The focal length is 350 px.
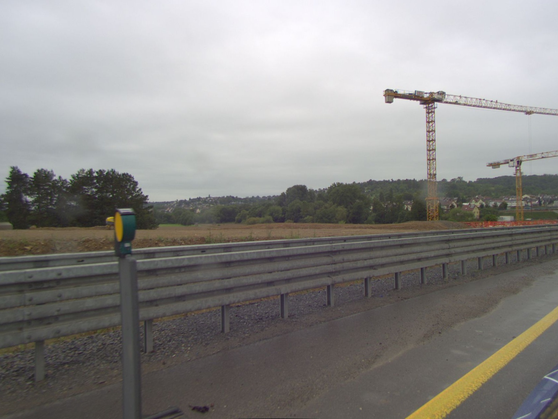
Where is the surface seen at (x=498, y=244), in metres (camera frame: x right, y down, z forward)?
(6.20, 0.95, 9.80)

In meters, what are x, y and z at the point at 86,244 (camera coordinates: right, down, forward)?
(-5.68, 1.00, 10.22)

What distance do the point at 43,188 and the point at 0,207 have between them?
32.6 feet

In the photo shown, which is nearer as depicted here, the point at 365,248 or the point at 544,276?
the point at 365,248

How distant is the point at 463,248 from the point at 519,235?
151 inches

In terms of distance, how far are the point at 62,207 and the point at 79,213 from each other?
12.1 feet

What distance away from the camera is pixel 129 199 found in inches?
2945

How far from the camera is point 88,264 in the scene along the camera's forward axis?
973 centimetres

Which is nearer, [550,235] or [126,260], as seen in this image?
[126,260]

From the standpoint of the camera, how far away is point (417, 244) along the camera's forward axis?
23.8 ft

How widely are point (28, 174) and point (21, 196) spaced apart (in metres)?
4.80

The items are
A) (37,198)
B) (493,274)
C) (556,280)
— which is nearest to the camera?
(556,280)

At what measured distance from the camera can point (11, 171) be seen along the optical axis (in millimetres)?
70378

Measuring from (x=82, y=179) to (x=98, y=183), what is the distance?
3484mm

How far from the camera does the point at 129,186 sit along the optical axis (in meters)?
76.7

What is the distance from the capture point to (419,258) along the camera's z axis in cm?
730

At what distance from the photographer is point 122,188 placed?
7277cm

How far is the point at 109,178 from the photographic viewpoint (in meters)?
76.8

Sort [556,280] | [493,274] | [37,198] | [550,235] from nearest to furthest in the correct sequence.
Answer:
[556,280]
[493,274]
[550,235]
[37,198]

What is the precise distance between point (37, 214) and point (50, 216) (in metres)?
2.35

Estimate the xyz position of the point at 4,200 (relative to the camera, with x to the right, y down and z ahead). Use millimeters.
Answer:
(-58239, -1878, 73174)

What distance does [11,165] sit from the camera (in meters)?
70.4

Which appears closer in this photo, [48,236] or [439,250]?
[439,250]
